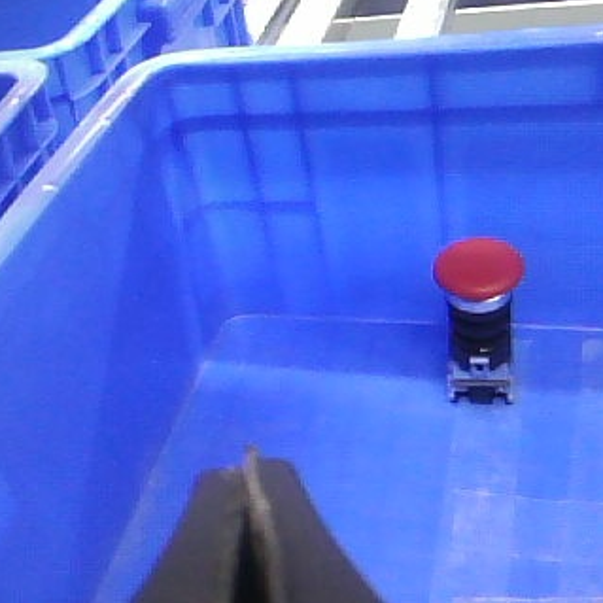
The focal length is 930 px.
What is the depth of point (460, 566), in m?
0.389
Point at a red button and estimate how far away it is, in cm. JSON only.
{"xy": [475, 269], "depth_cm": 41.8}
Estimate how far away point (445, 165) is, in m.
0.442
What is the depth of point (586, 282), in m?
0.460
